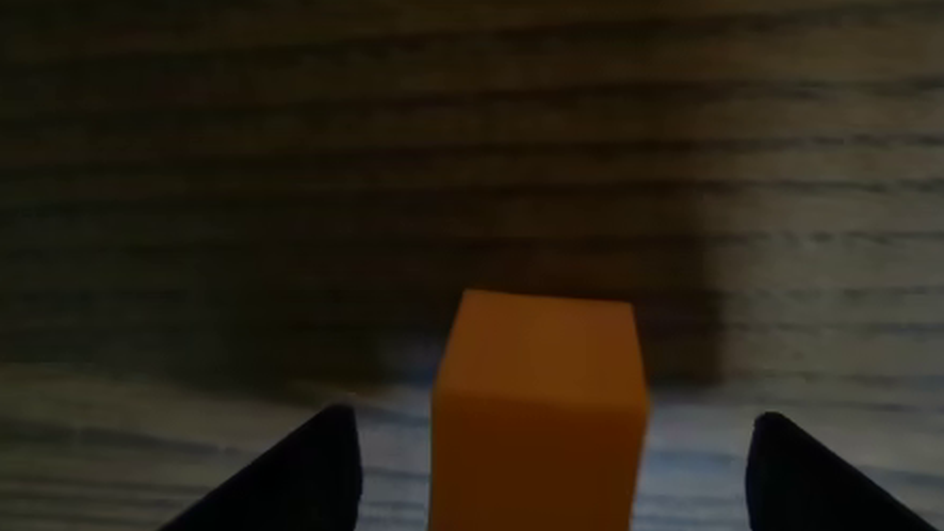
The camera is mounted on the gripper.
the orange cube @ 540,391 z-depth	3 inches
